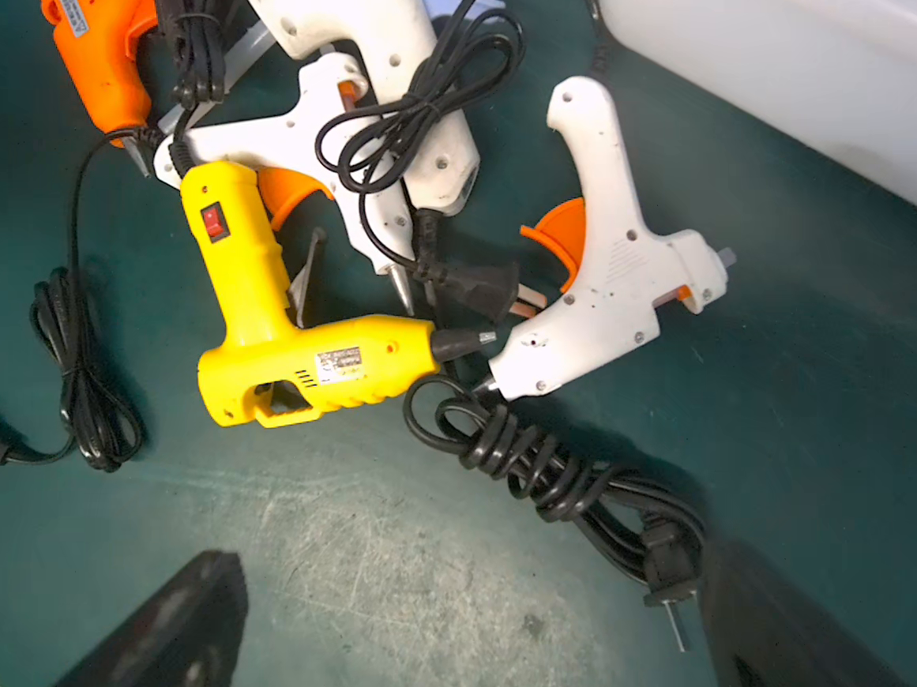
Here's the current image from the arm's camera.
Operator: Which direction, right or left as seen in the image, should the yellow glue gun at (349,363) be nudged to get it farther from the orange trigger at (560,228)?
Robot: left
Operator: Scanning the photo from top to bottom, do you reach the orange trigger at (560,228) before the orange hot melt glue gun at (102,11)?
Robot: no
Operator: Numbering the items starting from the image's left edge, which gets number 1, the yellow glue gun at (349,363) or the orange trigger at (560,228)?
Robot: the yellow glue gun
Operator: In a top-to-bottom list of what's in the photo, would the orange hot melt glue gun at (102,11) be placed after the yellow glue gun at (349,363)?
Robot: no
